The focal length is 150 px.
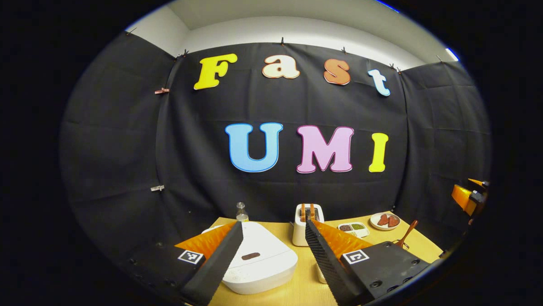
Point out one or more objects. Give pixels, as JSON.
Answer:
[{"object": "shut rice cooker", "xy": [260, 262]}]

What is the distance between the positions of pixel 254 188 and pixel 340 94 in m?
0.86

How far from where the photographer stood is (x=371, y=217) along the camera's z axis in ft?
2.12

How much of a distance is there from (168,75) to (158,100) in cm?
26.0

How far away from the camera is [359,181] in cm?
80.8

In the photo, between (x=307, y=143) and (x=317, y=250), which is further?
(x=307, y=143)

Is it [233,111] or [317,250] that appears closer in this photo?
[317,250]

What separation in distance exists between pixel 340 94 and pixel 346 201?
795mm

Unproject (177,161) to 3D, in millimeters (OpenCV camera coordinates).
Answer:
(-617, 62, 809)

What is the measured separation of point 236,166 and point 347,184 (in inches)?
27.71

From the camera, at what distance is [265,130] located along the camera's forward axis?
2.688 feet

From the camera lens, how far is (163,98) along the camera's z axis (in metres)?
0.76

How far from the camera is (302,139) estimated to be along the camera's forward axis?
81.4cm

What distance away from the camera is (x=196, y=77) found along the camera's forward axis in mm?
808

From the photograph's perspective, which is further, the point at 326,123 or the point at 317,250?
the point at 326,123

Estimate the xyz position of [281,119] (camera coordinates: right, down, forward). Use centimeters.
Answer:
(5.7, -22.2, 81.6)

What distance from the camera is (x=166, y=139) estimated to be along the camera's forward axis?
30.96 inches

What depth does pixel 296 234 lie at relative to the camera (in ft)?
1.76
